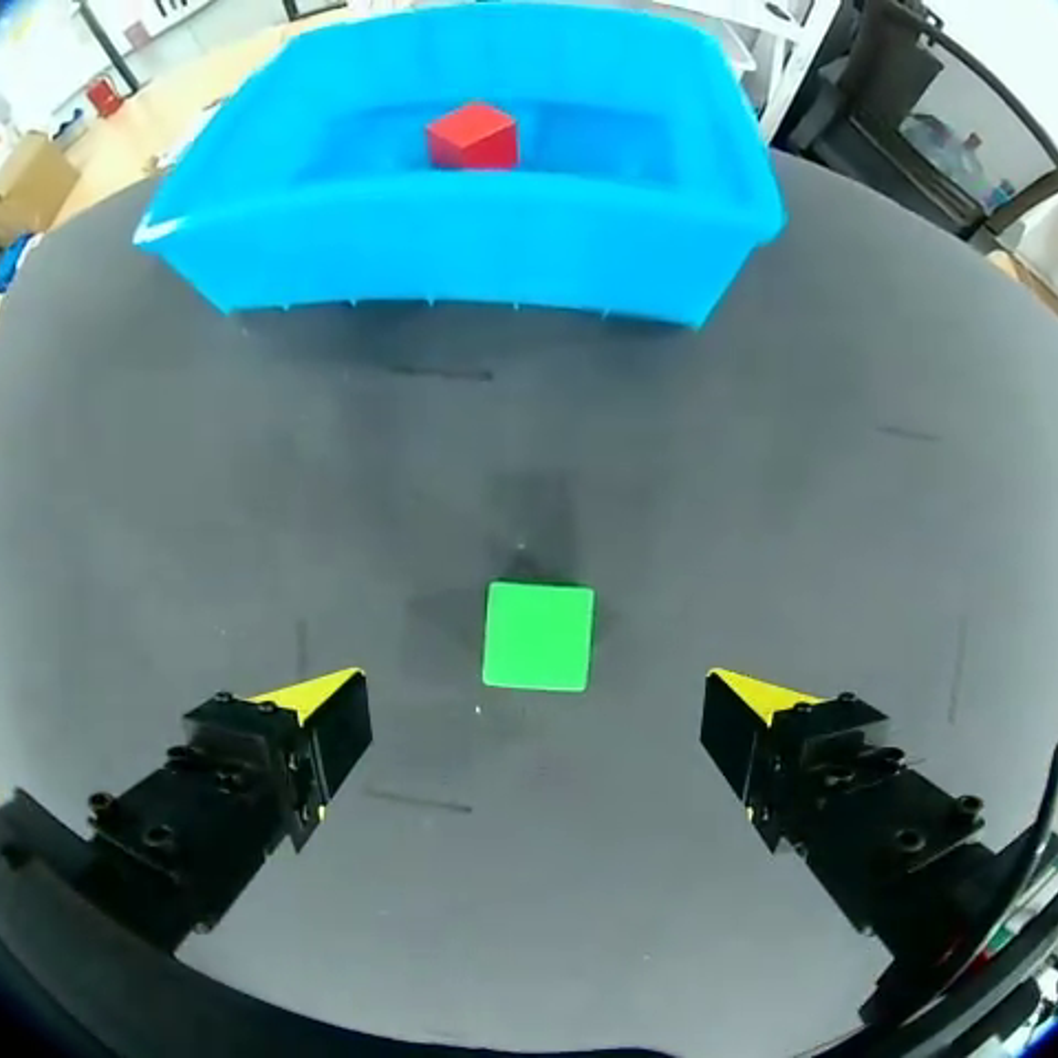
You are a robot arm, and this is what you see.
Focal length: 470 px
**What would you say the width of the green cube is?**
2.9 centimetres

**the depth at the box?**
11.5 centimetres

